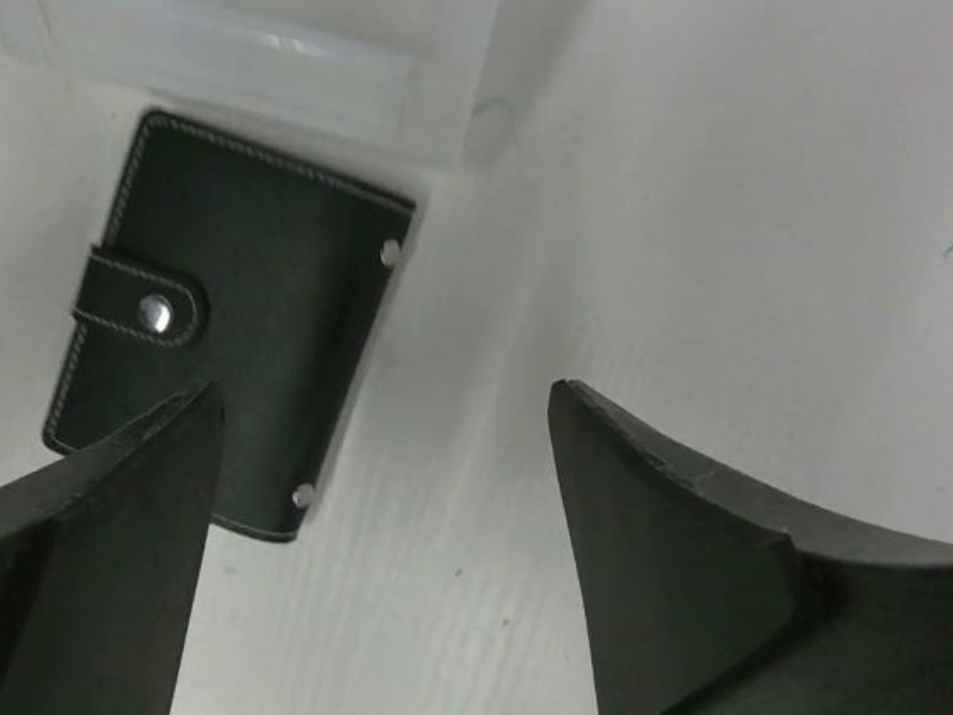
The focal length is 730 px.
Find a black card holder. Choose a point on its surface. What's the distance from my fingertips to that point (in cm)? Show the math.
Where the fingertips would meet: at (383, 394), depth ≈ 15.0 cm
Black card holder: at (239, 266), depth ≈ 20.0 cm
Ahead = object depth − fingertip depth = 20.0 − 15.0 = 5.0 cm
Right of the fingertips ≈ -4.0 cm
Down from the fingertips ≈ -2.9 cm
Total distance = √(ahead² + right² + down²) = √(5.0² + (-4.0)² + (-2.9)²) = 7.0 cm
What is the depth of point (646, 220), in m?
0.20
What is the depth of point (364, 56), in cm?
16.4
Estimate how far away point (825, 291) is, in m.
0.20
